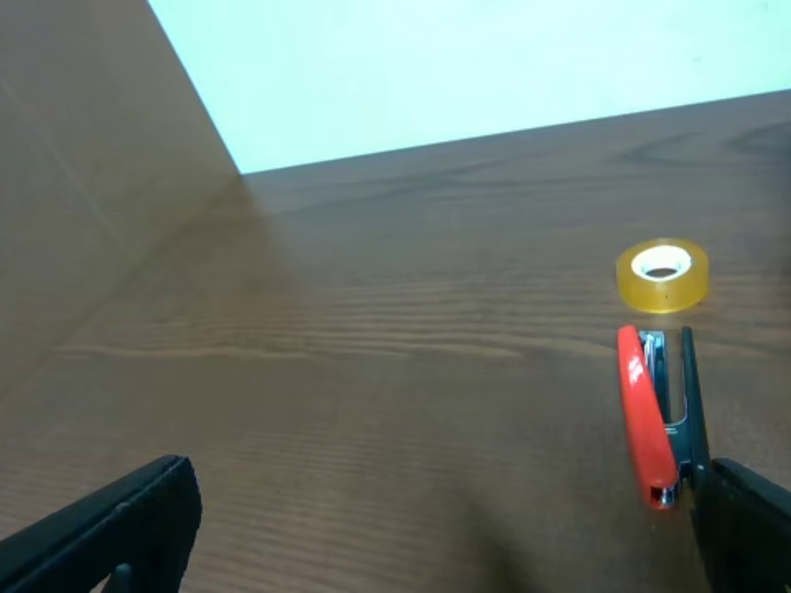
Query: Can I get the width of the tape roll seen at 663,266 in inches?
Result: 2.1
